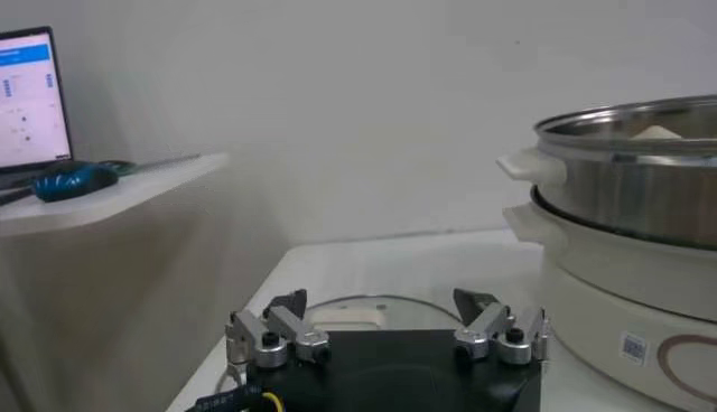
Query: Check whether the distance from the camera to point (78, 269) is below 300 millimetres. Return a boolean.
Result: False
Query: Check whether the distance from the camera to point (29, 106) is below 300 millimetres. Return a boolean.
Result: False
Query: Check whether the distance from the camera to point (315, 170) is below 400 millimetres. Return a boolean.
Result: False
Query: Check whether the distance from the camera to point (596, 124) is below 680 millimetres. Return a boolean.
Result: True
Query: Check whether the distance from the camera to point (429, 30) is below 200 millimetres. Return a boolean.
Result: False
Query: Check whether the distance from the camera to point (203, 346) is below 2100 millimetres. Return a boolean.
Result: True
